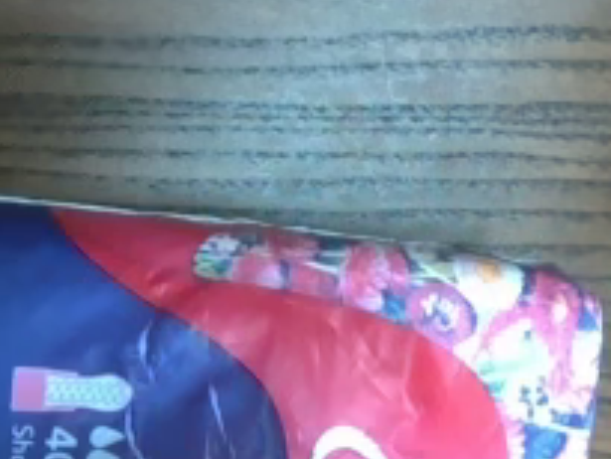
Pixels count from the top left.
### Give the 3D distance separating point column 102, row 102 and point column 362, row 183. In centimetres, please.
5.5 centimetres

### What's the z-distance of point column 13, row 108 from the camera? In centimetres, please.
19.8 centimetres

### i need the depth for point column 150, row 186
In centimetres, please.
20.3 centimetres

### Looking at this photo, what's the depth of point column 210, row 76? In centimetres, please.
20.3 centimetres

### Give an estimate of the distance between point column 150, row 186 and point column 603, row 117. In centimetres, please.
10.2 centimetres

### Please compute the straight-line distance between point column 278, row 55 and point column 210, row 76. In centimetres, please.
1.5 centimetres

### How far back from the lens is point column 603, row 117? In centimetres, please.
21.8 centimetres

